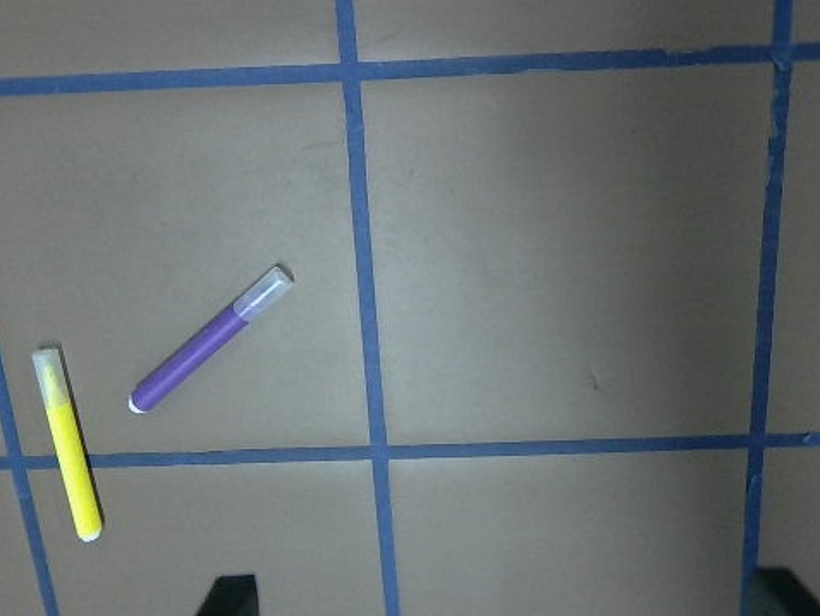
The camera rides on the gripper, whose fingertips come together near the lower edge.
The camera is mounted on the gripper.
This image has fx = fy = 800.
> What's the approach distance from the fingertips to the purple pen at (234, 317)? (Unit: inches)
13.0 in
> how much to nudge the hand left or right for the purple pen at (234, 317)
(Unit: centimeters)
13.9 cm to the left
